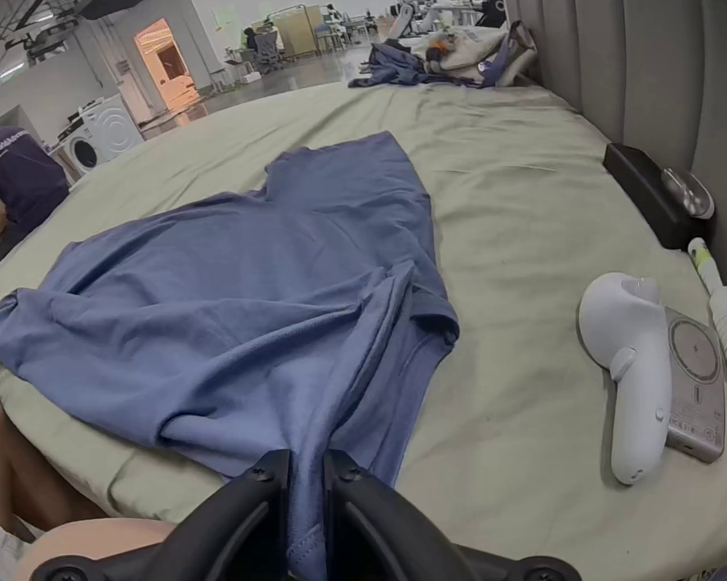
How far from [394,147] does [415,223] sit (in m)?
0.183

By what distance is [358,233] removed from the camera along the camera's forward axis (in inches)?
10.82

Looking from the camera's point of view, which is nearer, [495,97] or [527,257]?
[527,257]

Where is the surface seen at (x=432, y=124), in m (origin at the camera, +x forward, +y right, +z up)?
(0.456, 0.115, 0.257)

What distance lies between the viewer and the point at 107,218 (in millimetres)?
491

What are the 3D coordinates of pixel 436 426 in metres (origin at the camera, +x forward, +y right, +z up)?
(0.159, 0.041, -0.071)

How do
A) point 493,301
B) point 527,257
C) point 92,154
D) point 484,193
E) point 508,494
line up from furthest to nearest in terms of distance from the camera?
point 92,154
point 484,193
point 527,257
point 493,301
point 508,494

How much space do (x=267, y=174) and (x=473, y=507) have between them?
441mm

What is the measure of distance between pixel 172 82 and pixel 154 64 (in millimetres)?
659

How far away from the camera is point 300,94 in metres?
0.856

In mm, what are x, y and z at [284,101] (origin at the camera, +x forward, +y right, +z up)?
(825, -208, 565)

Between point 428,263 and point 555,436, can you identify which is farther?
point 428,263

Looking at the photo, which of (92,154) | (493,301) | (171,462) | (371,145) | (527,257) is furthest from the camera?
(92,154)

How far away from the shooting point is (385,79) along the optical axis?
0.751 metres

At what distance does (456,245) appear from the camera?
256 millimetres

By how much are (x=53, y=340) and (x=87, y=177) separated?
1390 millimetres

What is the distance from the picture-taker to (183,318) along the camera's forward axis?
0.698ft

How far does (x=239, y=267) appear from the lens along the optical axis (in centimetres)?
27.3

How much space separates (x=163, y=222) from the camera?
371mm

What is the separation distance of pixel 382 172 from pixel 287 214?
118mm

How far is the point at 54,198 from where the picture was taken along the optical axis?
0.847m

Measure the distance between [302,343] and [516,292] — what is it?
0.151 meters

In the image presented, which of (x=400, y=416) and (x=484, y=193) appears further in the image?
(x=484, y=193)
